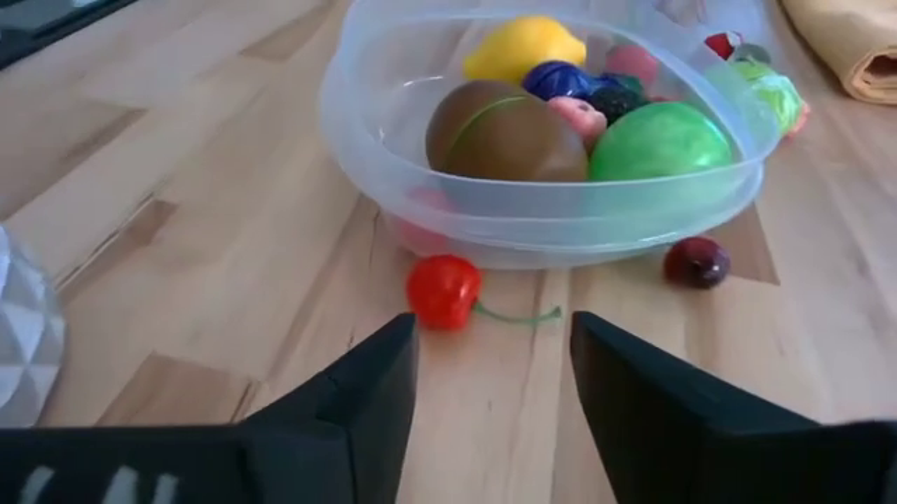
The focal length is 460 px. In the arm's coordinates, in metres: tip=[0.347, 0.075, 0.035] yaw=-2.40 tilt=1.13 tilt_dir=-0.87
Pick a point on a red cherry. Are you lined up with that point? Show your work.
Red cherry: at (444, 291)
Spot straight below the gripper: (479, 411)
Offset right in the image ≈ -0.013 m
Offset up in the image ≈ 0.033 m
Image right, in the arm's axes = (cos(yaw), sin(yaw)) = (cos(-2.40), sin(-2.40)) = (-0.737, -0.675)
Image up, in the arm's axes = (-sin(yaw), cos(yaw)) = (0.675, -0.737)
Move = offset right × image right + offset up × image up = -0.013 × (-0.737, -0.675) + 0.033 × (0.675, -0.737) = (0.032, -0.016) m
Goal = tip + move = (0.347, 0.075) + (0.032, -0.016) = (0.379, 0.059) m
Length of the move = √(0.032² + (-0.016)²) = 0.036 m
Lined up (within 0.02 m)? 0.036 ≥ 0.02, so no
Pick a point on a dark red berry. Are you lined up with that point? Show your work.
Dark red berry: at (697, 262)
Spot straight below the gripper: (479, 411)
Offset right in the image ≈ 0.083 m
Offset up in the image ≈ 0.055 m
Image right, in the arm's axes = (cos(yaw), sin(yaw)) = (cos(-2.40), sin(-2.40)) = (-0.737, -0.675)
Image up, in the arm's axes = (-sin(yaw), cos(yaw)) = (0.675, -0.737)
Move = offset right × image right + offset up × image up = 0.083 × (-0.737, -0.675) + 0.055 × (0.675, -0.737) = (-0.024, -0.097) m
Goal = tip + move = (0.347, 0.075) + (-0.024, -0.097) = (0.323, -0.022) m
Length of the move = √((-0.024)² + (-0.097)²) = 0.100 m
Lined up (within 0.02 m)? 0.100 ≥ 0.02, so no
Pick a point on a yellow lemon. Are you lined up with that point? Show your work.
Yellow lemon: at (526, 45)
Spot straight below the gripper: (479, 411)
Offset right in the image ≈ 0.024 m
Offset up in the image ≈ 0.172 m
Image right, in the arm's axes = (cos(yaw), sin(yaw)) = (cos(-2.40), sin(-2.40)) = (-0.737, -0.675)
Image up, in the arm's axes = (-sin(yaw), cos(yaw)) = (0.675, -0.737)
Move = offset right × image right + offset up × image up = 0.024 × (-0.737, -0.675) + 0.172 × (0.675, -0.737) = (0.098, -0.143) m
Goal = tip + move = (0.347, 0.075) + (0.098, -0.143) = (0.445, -0.068) m
Length of the move = √(0.098² + (-0.143)²) = 0.173 m
Lined up (within 0.02 m)? 0.173 ≥ 0.02, so no
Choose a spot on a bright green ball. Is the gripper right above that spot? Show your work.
Bright green ball: at (662, 143)
Spot straight below the gripper: (479, 411)
Offset right in the image ≈ 0.063 m
Offset up in the image ≈ 0.081 m
Image right, in the arm's axes = (cos(yaw), sin(yaw)) = (cos(-2.40), sin(-2.40)) = (-0.737, -0.675)
Image up, in the arm's axes = (-sin(yaw), cos(yaw)) = (0.675, -0.737)
Move = offset right × image right + offset up × image up = 0.063 × (-0.737, -0.675) + 0.081 × (0.675, -0.737) = (0.008, -0.102) m
Goal = tip + move = (0.347, 0.075) + (0.008, -0.102) = (0.355, -0.027) m
Length of the move = √(0.008² + (-0.102)²) = 0.102 m
Lined up (within 0.02 m)? 0.102 ≥ 0.02, so no
